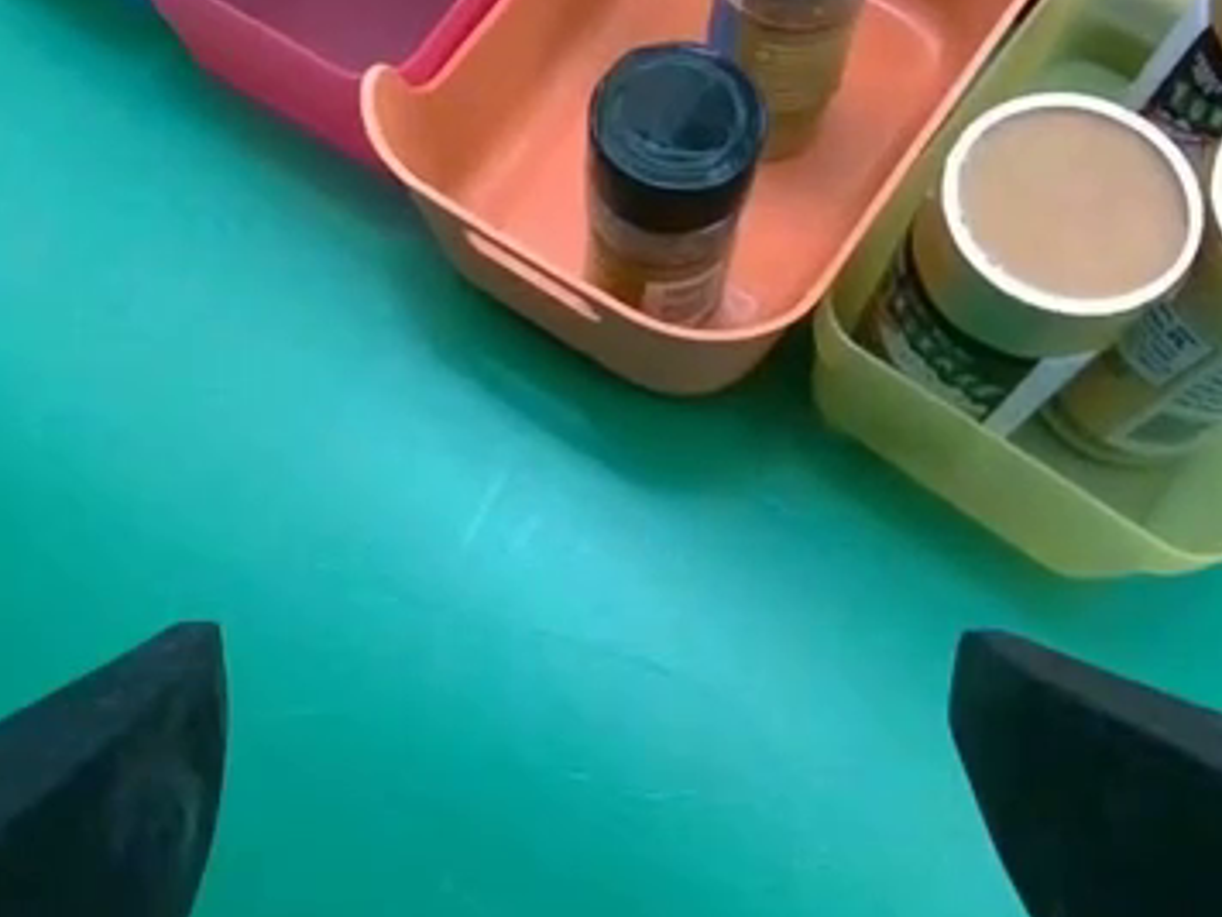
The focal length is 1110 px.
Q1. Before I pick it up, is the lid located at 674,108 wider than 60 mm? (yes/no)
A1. no

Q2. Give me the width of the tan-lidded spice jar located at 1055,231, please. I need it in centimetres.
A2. 5.1 cm

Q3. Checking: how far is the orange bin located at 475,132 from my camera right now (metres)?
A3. 0.370 m

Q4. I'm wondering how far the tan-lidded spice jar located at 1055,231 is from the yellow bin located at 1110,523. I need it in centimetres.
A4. 8.1 cm

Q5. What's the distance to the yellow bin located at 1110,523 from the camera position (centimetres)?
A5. 28.4 cm

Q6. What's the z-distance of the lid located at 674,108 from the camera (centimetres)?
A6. 27.4 cm

